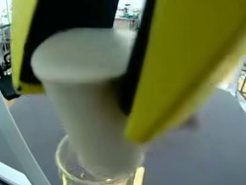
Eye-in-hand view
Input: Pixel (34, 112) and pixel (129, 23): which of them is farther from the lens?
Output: pixel (129, 23)
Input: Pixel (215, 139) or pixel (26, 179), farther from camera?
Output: pixel (215, 139)
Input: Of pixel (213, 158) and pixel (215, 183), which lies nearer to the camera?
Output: pixel (215, 183)
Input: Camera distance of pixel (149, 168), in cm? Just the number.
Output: 28.5
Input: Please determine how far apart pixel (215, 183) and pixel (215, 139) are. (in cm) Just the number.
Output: 12.4
